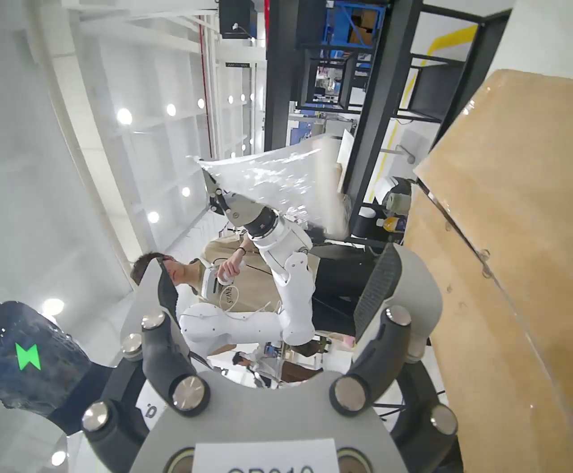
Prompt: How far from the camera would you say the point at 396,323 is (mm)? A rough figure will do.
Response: 74

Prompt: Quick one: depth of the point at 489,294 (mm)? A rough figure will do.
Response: 155

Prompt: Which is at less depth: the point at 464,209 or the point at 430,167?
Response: point at 464,209

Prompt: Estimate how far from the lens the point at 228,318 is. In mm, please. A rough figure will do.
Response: 588

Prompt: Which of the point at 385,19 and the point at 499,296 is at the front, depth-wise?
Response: point at 499,296

